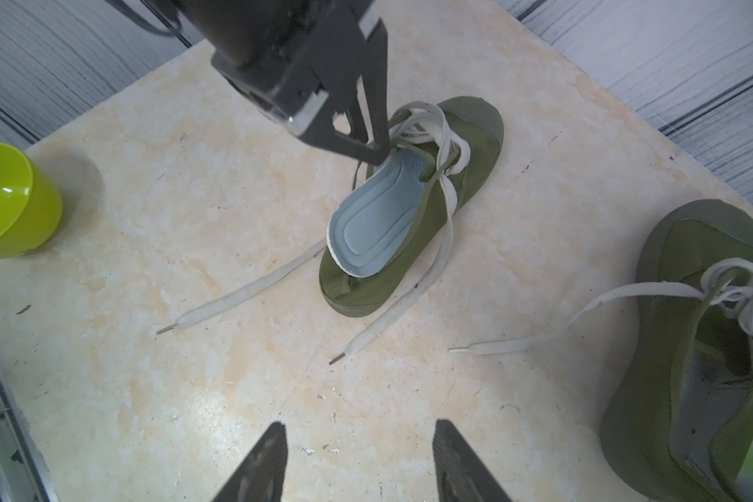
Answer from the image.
- Turning the image 90 degrees counterclockwise, in which half would the shoe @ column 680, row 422 land, top or bottom?
(a) bottom
(b) top
- (b)
- To set a cup down as far from the lime-green cup as possible, which side of the image should it go on, right or left?
(a) right
(b) left
- (a)
- To keep the shoe in the shot while discarding one half, left or right, which half goes?
(a) right
(b) left
- (b)
- To centre the lime-green cup, which direction would be counterproductive to pan, right or left?
(a) left
(b) right
- (b)
- For a loop over y counting down from height-1 in top-left-origin pixel coordinates, which is reached first, the lime-green cup or the shoe?
(a) the lime-green cup
(b) the shoe
- (b)
